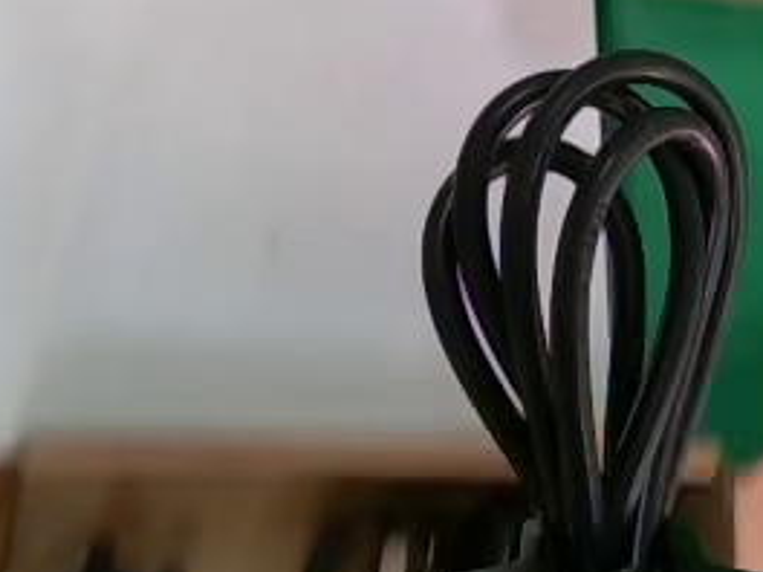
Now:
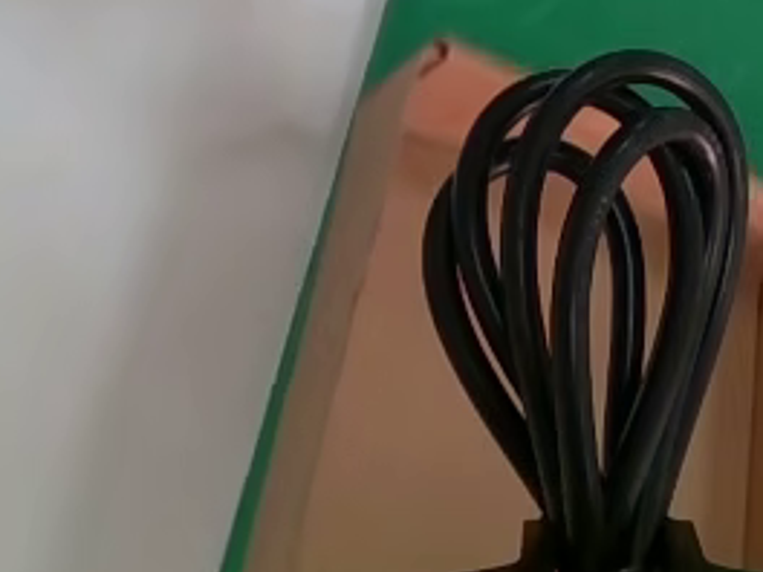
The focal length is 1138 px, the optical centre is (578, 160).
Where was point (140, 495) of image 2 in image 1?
out of view
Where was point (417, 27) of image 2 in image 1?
out of view
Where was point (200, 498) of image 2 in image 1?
out of view
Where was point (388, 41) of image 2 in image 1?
out of view
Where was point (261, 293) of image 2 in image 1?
out of view
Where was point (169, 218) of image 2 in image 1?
out of view
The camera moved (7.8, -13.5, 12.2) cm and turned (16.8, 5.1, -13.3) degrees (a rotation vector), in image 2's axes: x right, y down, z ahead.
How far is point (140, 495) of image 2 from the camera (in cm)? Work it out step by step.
Match in image 1: out of view, so can't triangulate
Depth by eye: about 29.9 cm
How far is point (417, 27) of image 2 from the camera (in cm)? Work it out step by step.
Match in image 1: out of view, so can't triangulate
Depth by eye: about 38.3 cm
